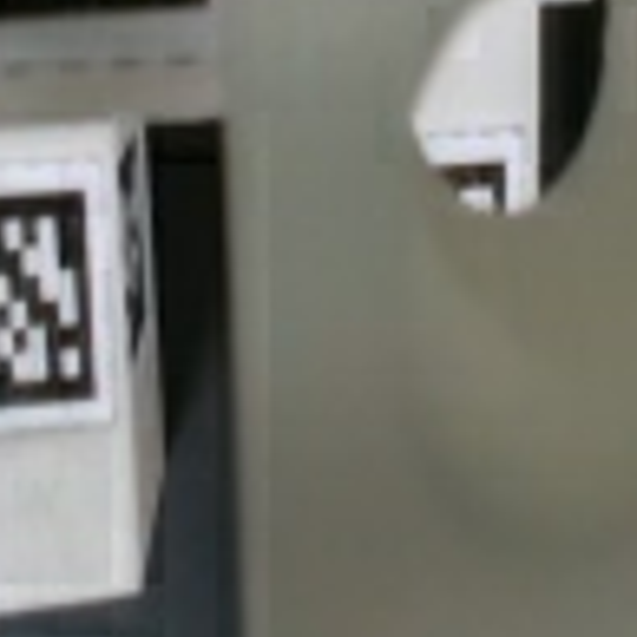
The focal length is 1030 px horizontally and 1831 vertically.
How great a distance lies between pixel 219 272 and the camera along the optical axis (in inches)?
7.97

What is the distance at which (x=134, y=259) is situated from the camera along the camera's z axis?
0.184 m

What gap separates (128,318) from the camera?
178mm

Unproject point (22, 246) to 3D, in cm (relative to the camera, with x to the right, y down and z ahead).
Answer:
(-4.7, -0.7, 17.2)

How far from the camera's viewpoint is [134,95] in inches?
3.77

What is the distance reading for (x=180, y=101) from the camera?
9.6 cm

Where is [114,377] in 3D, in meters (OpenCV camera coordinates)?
(-0.033, 0.005, 0.176)

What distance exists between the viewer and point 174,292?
204mm

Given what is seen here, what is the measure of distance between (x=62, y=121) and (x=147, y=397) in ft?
0.319

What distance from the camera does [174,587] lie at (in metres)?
0.215

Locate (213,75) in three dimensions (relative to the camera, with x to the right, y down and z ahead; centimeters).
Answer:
(-0.9, -1.2, 9.5)

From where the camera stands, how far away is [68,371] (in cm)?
17.6

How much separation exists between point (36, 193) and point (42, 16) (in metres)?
0.078

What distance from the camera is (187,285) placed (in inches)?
8.01
